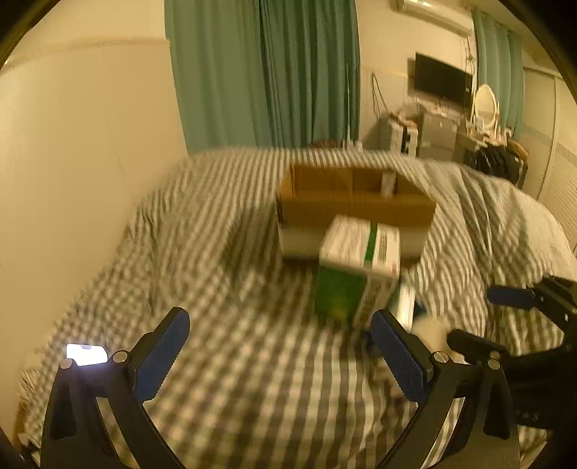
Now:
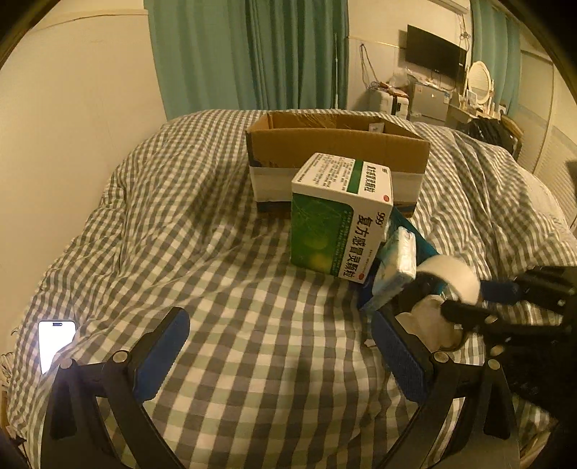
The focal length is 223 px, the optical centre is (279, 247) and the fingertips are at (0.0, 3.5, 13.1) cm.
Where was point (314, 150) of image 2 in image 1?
[335, 213]
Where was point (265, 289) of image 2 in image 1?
[292, 335]
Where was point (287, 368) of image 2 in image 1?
[313, 399]
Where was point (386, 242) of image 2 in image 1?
[390, 300]
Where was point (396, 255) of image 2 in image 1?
[397, 310]
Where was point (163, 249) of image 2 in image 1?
[199, 294]
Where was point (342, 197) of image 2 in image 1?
[360, 272]
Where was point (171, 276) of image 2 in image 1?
[206, 318]
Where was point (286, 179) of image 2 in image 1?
[310, 240]
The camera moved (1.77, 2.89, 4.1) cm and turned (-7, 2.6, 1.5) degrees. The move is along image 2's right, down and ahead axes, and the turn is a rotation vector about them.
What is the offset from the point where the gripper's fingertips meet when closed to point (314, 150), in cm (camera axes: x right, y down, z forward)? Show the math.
In image 1: (335, 213)
Lens distortion: too large to triangulate
Estimated depth ~ 21.2 cm
Right of the camera ~ 3.6 cm
Down from the camera ~ -9.9 cm
Offset = (right, down, depth) - fingertips = (3.6, -9.9, 21.2) - (0.0, 3.5, 13.1) = (3.6, -13.4, 8.1) cm
Would closing now pinch that exact spot? no
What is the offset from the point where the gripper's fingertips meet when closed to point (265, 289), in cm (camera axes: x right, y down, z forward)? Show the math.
In image 1: (292, 335)
Lens distortion: too large to triangulate
Estimated depth ~ 18.0 cm
Right of the camera = (x - centre x) * depth / focal length = (265 - 279) * 18.0 / 223 = -1.1 cm
Down from the camera = (y - centre y) * depth / focal length = (289 - 247) * 18.0 / 223 = 3.4 cm
Offset = (right, down, depth) - fingertips = (-1.1, 3.4, 18.0) - (0.0, 3.5, 13.1) = (-1.1, -0.1, 4.9) cm
Would closing now pinch that exact spot? no
